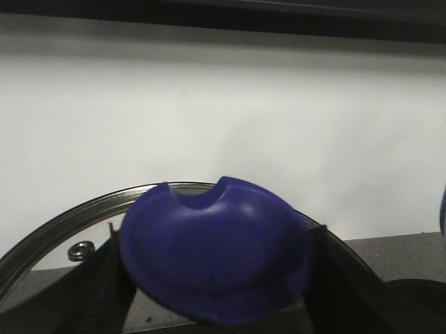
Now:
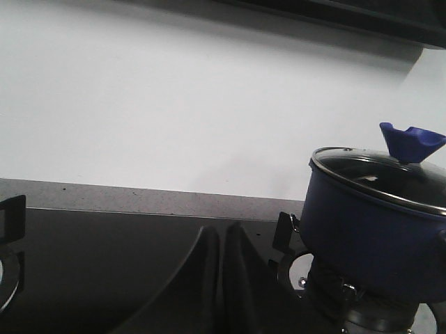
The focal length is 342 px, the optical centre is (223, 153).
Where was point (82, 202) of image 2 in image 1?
hidden
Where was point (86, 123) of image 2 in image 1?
[27, 202]
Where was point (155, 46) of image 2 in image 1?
[106, 92]
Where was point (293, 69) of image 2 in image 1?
[314, 95]
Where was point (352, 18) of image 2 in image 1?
[411, 32]
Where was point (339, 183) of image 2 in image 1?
out of view
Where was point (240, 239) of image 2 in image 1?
on the gripper
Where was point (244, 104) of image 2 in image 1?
[246, 148]
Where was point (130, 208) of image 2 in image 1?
hidden
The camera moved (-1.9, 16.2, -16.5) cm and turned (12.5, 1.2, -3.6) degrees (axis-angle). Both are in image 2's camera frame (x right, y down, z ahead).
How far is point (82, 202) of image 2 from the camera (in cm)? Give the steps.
In image 1: hidden, so can't triangulate
Estimated depth ~ 49.5 cm
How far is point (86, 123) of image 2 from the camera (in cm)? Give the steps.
In image 1: (27, 202)
Lens distortion: small
Without the rotation = (27, 202) rotated by (-12.5, -1.2, 3.6) degrees = (1, 269)
Disparity in y = 269 - 123 = 146 px
Pixels from centre = 269 - 153 = 116 px
Depth = (focal length * move down - pixels from centre * move ahead) / disparity = (342 * 16.2 - 116 * (-16.5)) / 146 = (5540.4 - (-1914)) / 146 = 7454.4 / 146 = 51.1 cm
